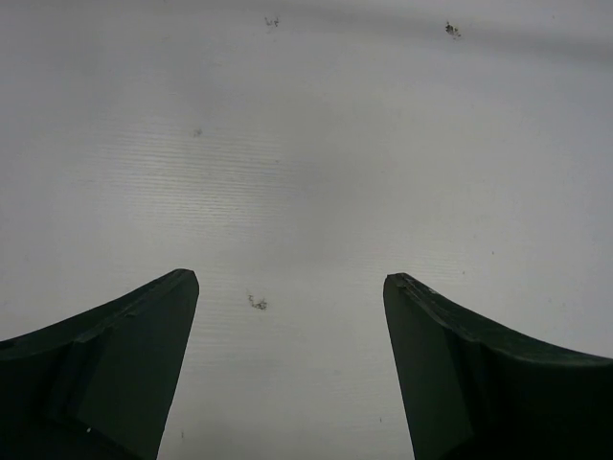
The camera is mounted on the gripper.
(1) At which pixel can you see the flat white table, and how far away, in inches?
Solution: (316, 153), 13.6 inches
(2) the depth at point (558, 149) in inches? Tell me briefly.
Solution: Close to 15.4 inches.
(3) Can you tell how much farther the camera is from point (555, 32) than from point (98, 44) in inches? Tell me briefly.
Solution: 3.7 inches farther.
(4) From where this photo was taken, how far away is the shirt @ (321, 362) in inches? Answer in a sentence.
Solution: I'd need a view that shows the shirt, and this one doesn't.
